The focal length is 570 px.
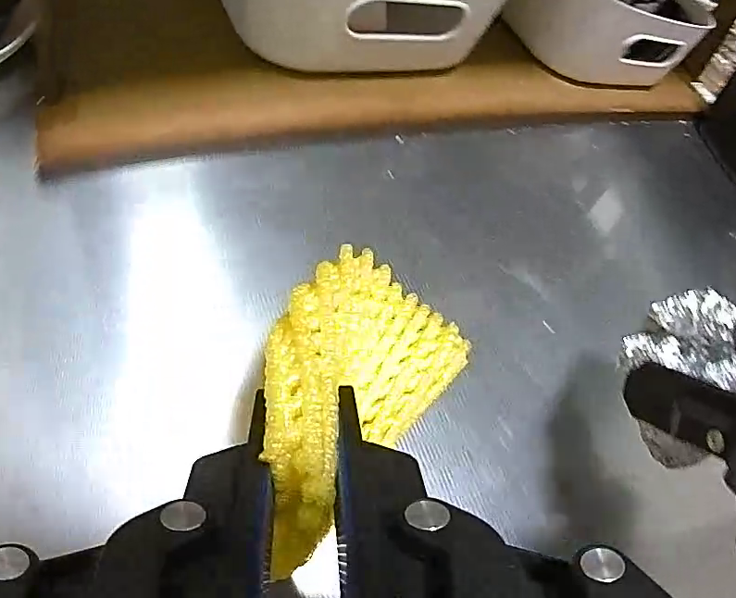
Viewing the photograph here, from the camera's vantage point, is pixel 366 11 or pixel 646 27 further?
pixel 646 27

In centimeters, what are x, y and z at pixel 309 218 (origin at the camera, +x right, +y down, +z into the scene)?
(-2.3, -3.2, 22.0)

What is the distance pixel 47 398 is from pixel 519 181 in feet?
0.732

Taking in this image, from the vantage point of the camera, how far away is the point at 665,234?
28.3cm

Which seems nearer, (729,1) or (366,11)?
(366,11)

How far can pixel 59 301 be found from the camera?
173 mm

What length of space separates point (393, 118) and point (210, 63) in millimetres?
89

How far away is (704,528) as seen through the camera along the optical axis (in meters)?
0.201

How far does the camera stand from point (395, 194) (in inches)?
9.35

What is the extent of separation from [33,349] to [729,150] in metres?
0.429

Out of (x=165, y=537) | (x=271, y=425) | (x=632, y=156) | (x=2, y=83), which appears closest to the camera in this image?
(x=165, y=537)

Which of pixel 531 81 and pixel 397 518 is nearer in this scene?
pixel 397 518

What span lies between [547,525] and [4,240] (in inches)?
8.72

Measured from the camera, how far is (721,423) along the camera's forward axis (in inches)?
5.01

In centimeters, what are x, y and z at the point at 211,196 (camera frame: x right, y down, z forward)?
(-6.0, -3.9, 21.1)

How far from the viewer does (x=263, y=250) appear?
0.676ft

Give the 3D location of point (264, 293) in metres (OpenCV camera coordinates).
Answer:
(-0.036, -0.002, 0.198)

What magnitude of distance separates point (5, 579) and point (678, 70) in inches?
19.55

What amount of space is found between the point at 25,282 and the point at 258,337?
0.085 meters

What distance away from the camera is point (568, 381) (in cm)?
21.6

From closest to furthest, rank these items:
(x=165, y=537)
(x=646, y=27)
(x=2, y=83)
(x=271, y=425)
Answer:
(x=165, y=537)
(x=271, y=425)
(x=2, y=83)
(x=646, y=27)

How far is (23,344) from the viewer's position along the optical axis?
0.162 m

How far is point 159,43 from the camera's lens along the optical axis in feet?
0.779
